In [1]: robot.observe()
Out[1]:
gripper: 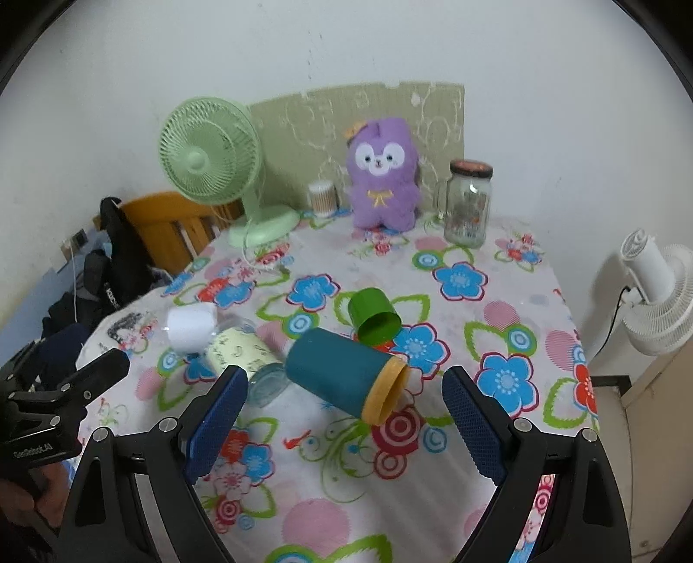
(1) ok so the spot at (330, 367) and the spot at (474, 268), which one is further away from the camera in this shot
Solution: That would be the spot at (474, 268).
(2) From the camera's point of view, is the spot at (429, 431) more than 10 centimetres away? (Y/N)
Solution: Y
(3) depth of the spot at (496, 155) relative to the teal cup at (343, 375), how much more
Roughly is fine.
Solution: My estimate is 20 centimetres.
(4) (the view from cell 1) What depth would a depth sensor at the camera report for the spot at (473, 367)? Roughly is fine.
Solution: It's about 26 centimetres away.
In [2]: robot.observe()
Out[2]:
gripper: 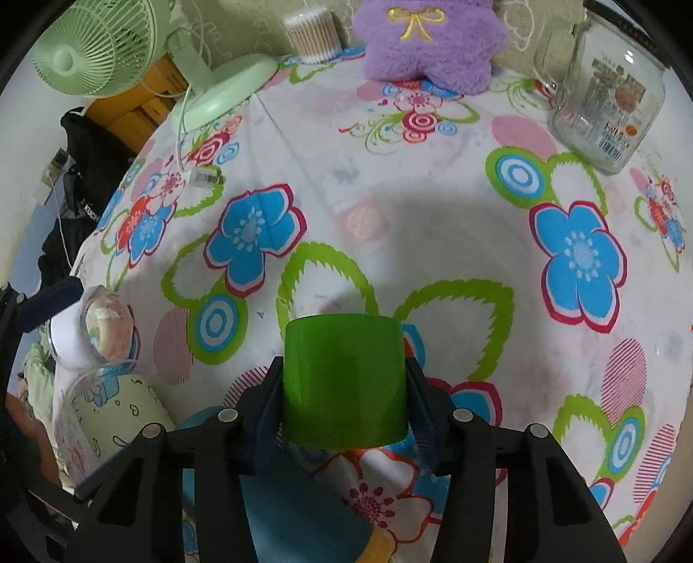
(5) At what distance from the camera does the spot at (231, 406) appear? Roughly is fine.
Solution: The camera is 14 centimetres from the spot at (231, 406).
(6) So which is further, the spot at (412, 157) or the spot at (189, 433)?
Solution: The spot at (412, 157) is the more distant one.
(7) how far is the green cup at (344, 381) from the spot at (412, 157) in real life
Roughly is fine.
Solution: 15 centimetres
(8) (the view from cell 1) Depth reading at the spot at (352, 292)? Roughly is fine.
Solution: The depth is 38 centimetres.
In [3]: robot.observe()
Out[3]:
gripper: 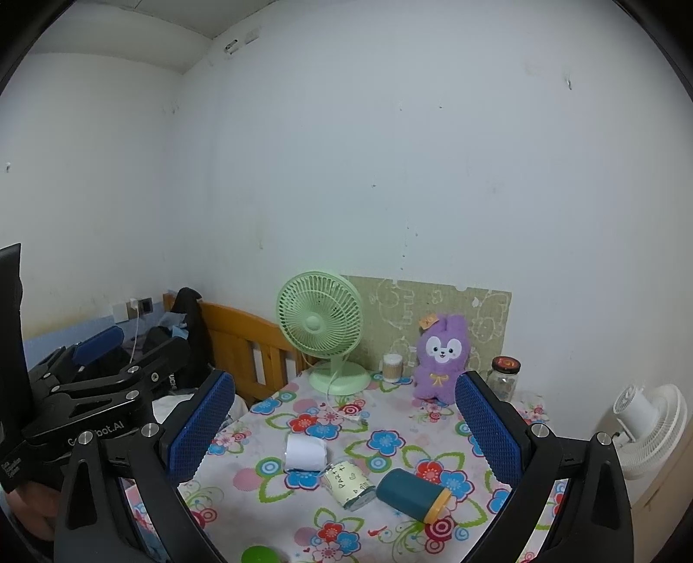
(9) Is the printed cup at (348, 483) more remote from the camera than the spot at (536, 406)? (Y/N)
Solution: N
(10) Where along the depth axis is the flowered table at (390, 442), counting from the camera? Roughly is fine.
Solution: I'd say 49 centimetres.
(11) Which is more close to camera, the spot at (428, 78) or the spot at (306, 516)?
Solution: The spot at (306, 516) is in front.
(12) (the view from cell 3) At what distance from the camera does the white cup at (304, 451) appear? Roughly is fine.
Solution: Somewhere near 39 centimetres.
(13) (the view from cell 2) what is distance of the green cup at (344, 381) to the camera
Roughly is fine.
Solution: I'd say 8 centimetres.
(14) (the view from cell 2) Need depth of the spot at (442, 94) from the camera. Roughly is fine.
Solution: About 17 centimetres.
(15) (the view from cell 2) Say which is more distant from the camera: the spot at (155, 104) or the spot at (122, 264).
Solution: That's the spot at (155, 104).
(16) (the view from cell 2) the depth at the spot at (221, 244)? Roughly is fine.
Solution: Maybe 17 centimetres.
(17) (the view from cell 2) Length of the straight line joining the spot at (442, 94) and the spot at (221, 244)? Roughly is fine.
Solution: About 22 centimetres apart.
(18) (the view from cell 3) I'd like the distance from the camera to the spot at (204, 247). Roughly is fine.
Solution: That's 105 centimetres.
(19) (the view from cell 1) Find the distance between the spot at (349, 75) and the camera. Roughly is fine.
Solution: The depth is 39 centimetres.
